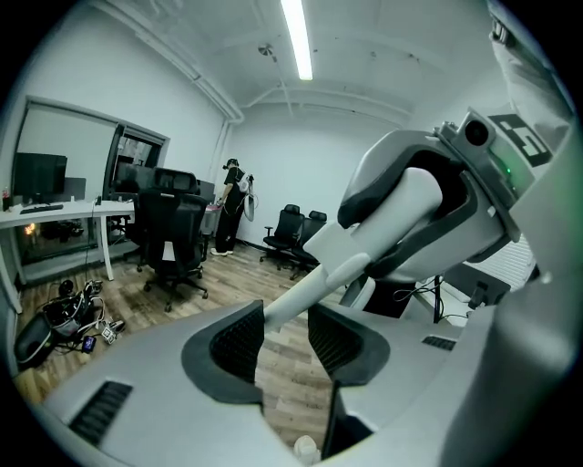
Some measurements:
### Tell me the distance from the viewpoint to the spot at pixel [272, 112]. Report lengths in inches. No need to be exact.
102 in

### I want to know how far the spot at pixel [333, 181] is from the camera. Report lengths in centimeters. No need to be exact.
257 cm

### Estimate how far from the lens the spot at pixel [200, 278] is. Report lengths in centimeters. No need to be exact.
150 cm

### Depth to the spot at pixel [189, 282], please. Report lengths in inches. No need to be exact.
48 in

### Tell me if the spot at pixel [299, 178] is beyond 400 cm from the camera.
no

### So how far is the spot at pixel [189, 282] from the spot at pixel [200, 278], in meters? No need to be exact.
0.30 m

